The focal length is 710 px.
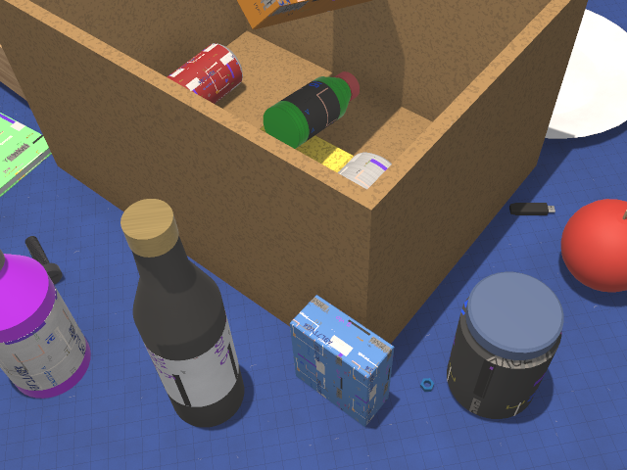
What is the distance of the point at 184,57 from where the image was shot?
0.811 metres

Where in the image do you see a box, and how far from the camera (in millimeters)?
(341, 359), 507 millimeters

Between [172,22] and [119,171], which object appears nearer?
[119,171]

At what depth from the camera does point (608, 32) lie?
0.832 metres

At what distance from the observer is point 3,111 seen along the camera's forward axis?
0.808 m

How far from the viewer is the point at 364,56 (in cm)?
77.1

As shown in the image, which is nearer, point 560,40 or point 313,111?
point 560,40

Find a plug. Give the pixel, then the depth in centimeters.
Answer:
(531, 209), 68.7 centimeters

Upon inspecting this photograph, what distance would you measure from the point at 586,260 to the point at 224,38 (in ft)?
1.618

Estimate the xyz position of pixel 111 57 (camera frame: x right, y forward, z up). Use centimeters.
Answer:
(-14.6, 51.3, 12.8)

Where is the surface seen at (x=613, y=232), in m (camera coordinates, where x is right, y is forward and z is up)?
(0.247, 0.585, 0.002)

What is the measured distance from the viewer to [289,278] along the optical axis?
55.8 centimetres

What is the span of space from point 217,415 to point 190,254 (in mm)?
169

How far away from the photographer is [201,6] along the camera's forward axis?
0.792 metres

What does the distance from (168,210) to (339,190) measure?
0.101m

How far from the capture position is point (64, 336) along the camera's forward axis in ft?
1.827

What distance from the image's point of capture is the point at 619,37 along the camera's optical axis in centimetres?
82.4

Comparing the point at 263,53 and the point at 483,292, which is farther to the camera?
the point at 263,53

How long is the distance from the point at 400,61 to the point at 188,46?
24.3 cm

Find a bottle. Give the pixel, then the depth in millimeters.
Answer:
(181,319), 452 millimeters

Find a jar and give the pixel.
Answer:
[504, 344]
